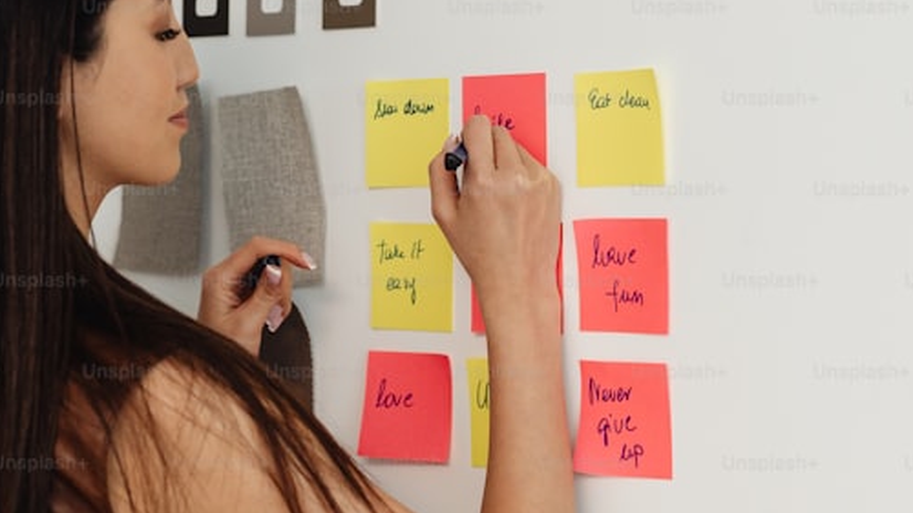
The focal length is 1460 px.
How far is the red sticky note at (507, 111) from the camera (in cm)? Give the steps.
Opposite edges: (543, 73), (543, 164)
True size ≈ 8.1 cm
Size in the image = 164 - 73 = 91 px
Distance = focal length * true size / size in the image = 1460 * 8.1 / 91 = 130.0 cm
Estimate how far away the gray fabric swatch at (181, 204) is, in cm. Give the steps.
Opposite edges: (192, 87), (167, 277)
True size ≈ 18.9 cm
Size in the image = sqrt((192 - 167)^2 + (277 - 87)^2) = 192 px
Distance = focal length * true size / size in the image = 1460 * 18.9 / 192 = 143.7 cm
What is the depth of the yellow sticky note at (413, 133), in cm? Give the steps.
Opposite edges: (407, 79), (407, 188)
True size ≈ 10.1 cm
Size in the image = 188 - 79 = 109 px
Distance = focal length * true size / size in the image = 1460 * 10.1 / 109 = 135.3 cm
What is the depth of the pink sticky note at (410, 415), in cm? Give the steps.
Opposite edges: (405, 352), (405, 463)
True size ≈ 10.1 cm
Size in the image = 463 - 352 = 111 px
Distance = focal length * true size / size in the image = 1460 * 10.1 / 111 = 132.8 cm
